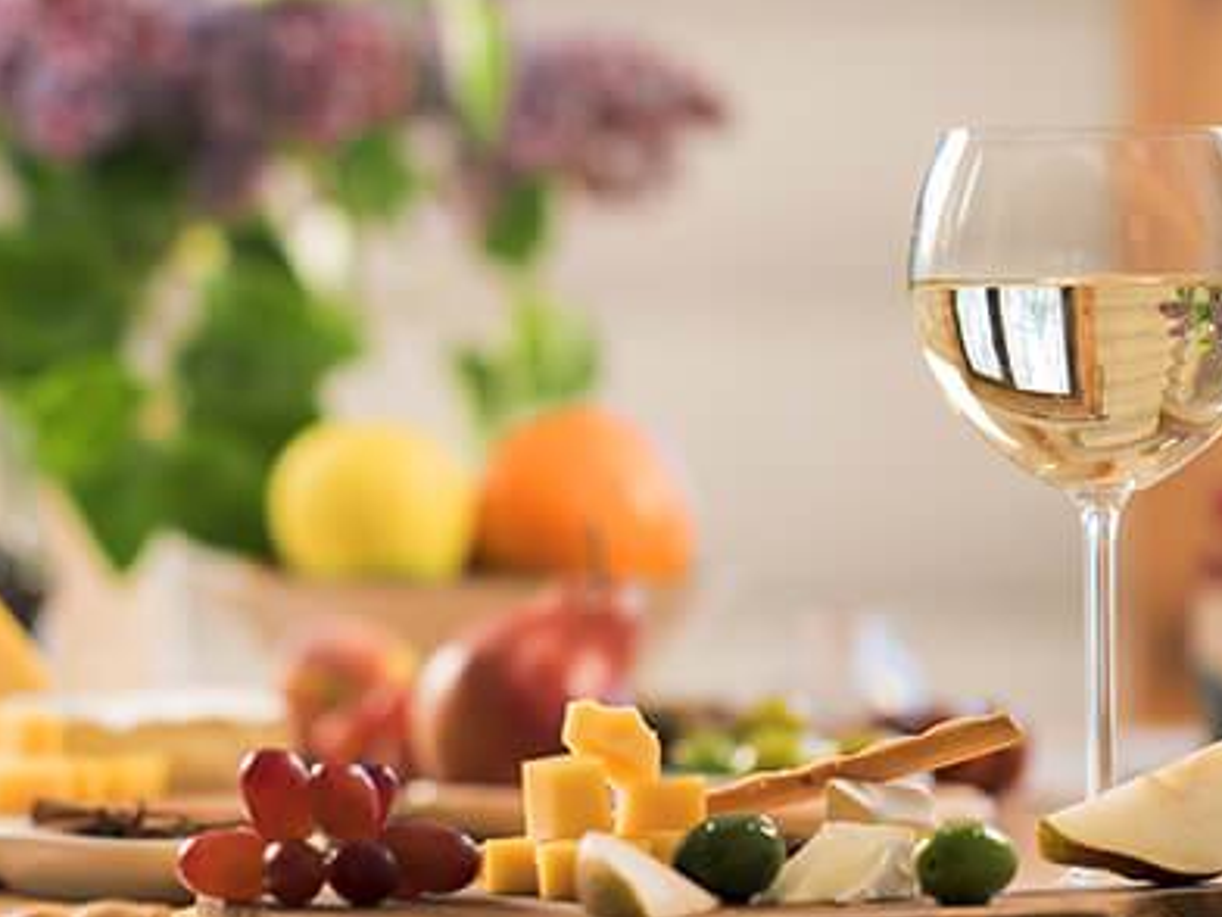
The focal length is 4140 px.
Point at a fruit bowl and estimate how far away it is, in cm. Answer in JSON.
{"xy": [409, 603], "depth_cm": 190.4}
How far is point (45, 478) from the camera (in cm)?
205.5
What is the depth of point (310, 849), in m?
1.102
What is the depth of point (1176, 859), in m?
1.131
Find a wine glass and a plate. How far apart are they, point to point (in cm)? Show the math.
Wine glass: pixel (1098, 316), depth ≈ 115.9 cm
Plate: pixel (70, 862), depth ≈ 122.3 cm
Offset across the image ≈ 33.5 cm
Depth offset = 122.3 - 115.9 = 6.4 cm
Distance = √(offset across the image² + depth offset²) = √(33.5² + 6.4²) = 34.1 cm
